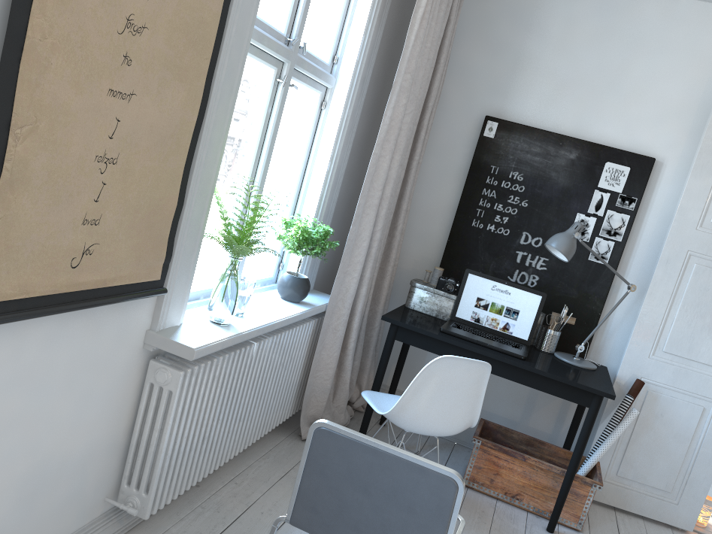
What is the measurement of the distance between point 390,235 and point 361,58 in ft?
3.33

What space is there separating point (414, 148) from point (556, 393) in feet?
4.96

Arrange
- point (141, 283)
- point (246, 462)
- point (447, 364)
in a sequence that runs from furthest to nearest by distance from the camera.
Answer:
1. point (246, 462)
2. point (447, 364)
3. point (141, 283)

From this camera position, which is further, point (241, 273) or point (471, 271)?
point (471, 271)

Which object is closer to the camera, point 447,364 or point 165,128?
point 165,128

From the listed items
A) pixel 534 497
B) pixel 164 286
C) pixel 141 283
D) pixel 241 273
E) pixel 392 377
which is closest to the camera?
pixel 141 283

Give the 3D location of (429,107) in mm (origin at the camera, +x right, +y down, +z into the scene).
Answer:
(403, -869, 3668)

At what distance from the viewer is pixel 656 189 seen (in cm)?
364

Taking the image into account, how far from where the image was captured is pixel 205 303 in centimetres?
265

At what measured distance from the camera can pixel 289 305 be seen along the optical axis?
3025 millimetres

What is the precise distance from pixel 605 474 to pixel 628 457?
0.15 m

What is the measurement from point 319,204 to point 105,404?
5.08 feet

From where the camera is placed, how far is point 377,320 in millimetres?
3806

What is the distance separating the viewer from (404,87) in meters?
3.20

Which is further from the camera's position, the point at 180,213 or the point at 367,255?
the point at 367,255

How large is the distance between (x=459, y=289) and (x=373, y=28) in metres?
1.41

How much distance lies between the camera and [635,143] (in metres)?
3.65

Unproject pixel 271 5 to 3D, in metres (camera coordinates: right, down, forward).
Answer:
(-0.32, -0.98, 2.53)

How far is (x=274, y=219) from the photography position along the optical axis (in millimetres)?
3149

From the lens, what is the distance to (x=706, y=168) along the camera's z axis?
11.2 ft

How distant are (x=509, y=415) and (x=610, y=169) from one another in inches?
60.2

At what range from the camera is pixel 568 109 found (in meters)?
3.74

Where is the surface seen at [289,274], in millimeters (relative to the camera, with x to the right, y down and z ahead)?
(-315, 35, 3179)
